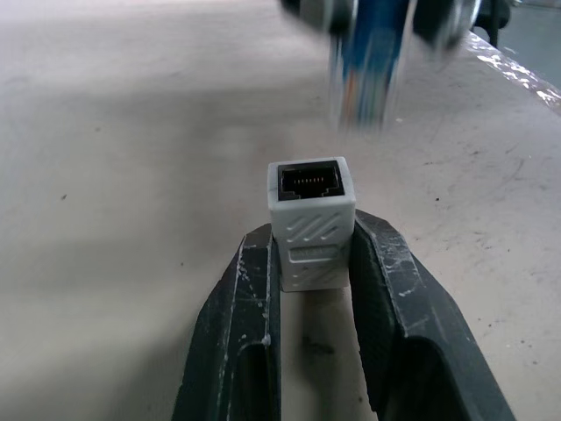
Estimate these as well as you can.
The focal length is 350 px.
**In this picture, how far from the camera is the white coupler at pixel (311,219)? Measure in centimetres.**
About 8 centimeters

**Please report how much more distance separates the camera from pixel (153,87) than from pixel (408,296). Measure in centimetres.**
About 11 centimeters

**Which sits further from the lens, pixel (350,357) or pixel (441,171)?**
Pixel (441,171)

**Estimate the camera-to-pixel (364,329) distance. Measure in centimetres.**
About 7 centimeters

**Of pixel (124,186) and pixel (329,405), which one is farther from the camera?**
Pixel (124,186)

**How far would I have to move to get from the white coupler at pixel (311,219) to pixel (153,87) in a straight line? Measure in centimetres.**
About 13 centimeters

